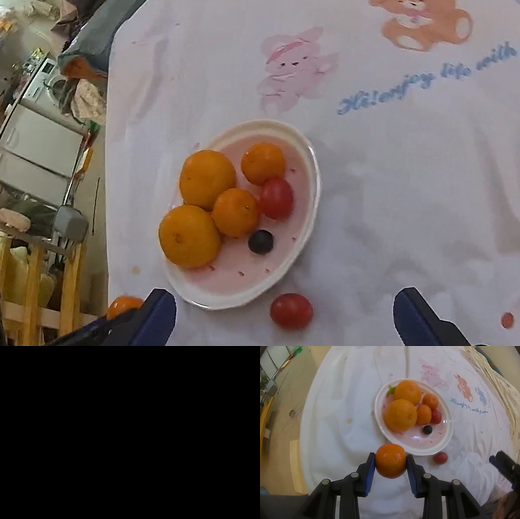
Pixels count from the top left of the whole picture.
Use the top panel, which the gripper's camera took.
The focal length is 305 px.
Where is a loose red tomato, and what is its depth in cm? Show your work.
Position in the image: (292, 311)
Edge pixels: (269, 312), (313, 312)
Span in pixels = 313 - 269 = 44 px
True span ≈ 3.4 cm
Depth = focal length · true span / span in pixels = 305 · 3.4 / 44 = 23.6 cm
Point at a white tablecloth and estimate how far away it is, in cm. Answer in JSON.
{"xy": [444, 203], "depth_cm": 19.7}
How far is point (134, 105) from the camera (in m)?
0.448
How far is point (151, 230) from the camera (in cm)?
34.9
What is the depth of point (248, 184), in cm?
30.9
